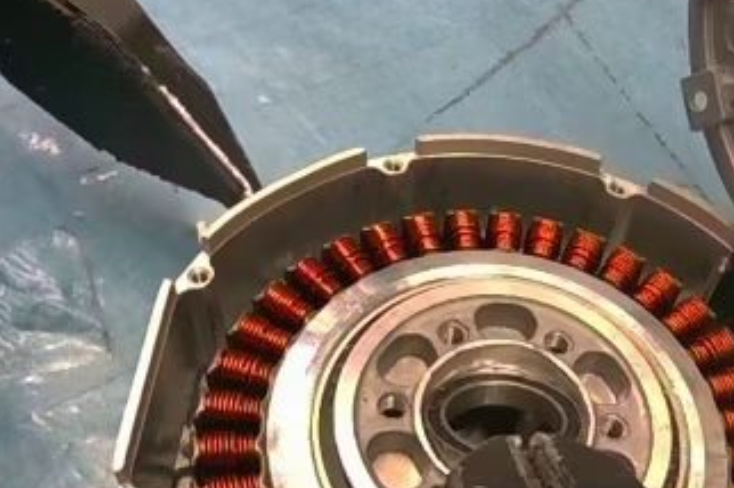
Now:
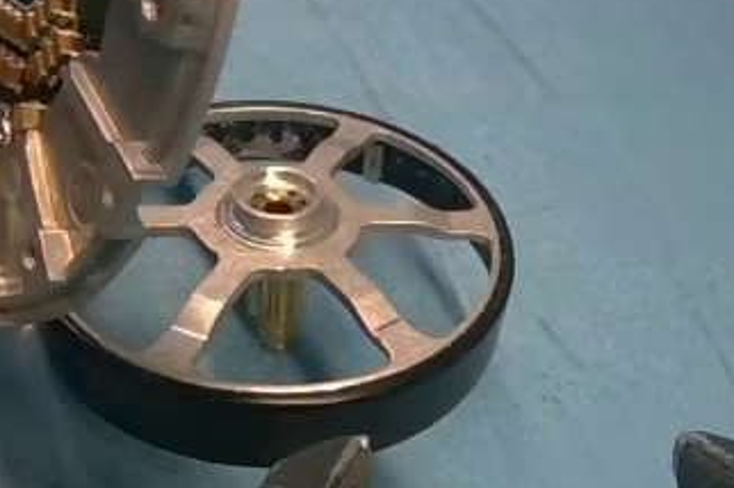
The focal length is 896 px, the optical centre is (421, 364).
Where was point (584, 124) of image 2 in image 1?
out of view
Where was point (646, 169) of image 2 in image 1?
out of view
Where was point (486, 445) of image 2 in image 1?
out of view
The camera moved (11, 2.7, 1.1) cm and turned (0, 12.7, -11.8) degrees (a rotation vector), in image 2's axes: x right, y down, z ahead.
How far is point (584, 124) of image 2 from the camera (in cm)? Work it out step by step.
Same point in image 1: out of view, so can't triangulate
Estimated depth ≈ 27.1 cm
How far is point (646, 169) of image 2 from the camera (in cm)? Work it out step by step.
Same point in image 1: out of view, so can't triangulate
Estimated depth ≈ 27.1 cm
